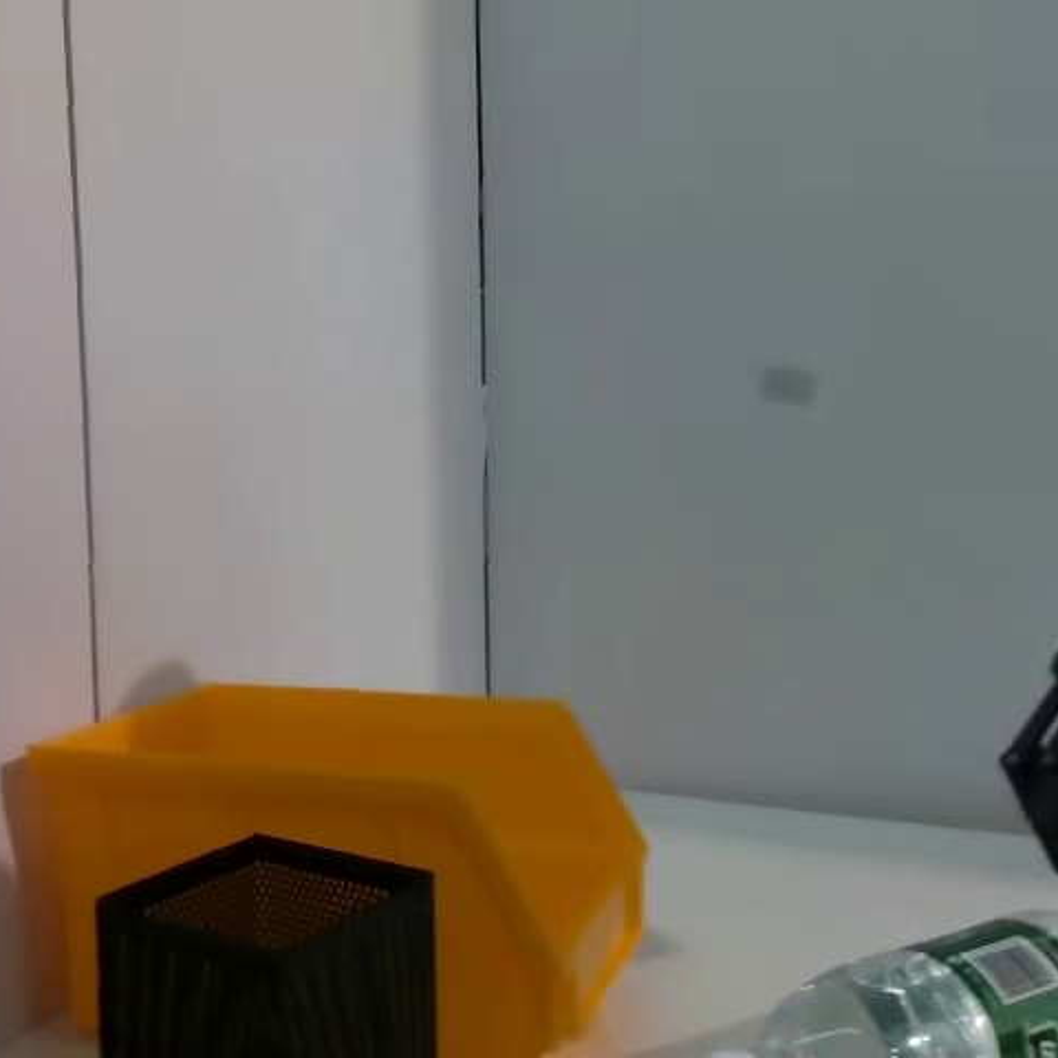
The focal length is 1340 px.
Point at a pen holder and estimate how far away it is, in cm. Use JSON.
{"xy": [274, 951], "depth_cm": 34.5}
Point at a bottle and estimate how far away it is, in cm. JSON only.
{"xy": [911, 1003], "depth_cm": 43.6}
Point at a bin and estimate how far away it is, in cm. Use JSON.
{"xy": [360, 818], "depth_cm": 47.4}
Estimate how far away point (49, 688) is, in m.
0.561
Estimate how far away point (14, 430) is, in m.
0.540
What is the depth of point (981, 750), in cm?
79.1
